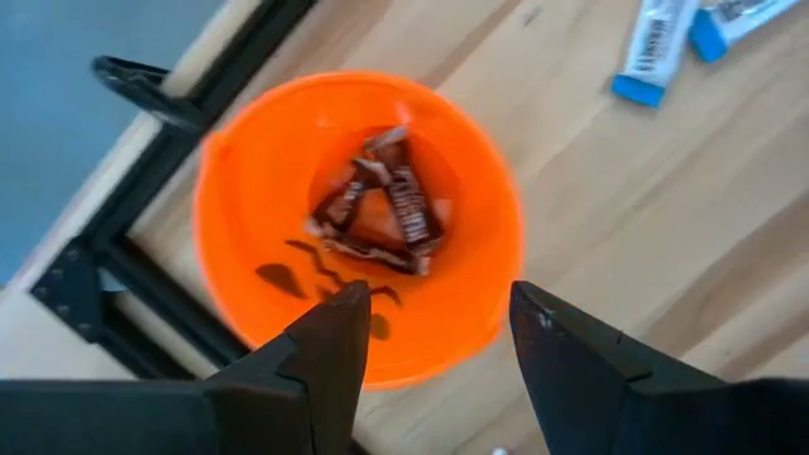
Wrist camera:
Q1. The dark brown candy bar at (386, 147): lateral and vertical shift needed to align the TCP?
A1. 0.025 metres to the left and 0.015 metres up, roughly.

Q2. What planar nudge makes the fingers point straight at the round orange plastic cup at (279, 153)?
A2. 0.078 metres to the left and 0.020 metres up to line up with the round orange plastic cup.

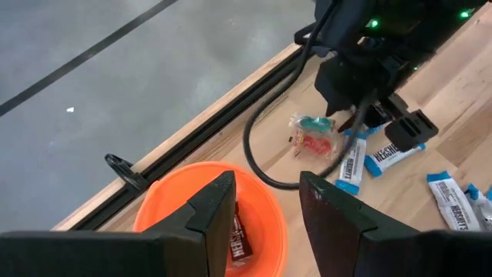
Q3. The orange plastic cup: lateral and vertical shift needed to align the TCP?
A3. 0.091 metres to the left and 0.085 metres down, roughly.

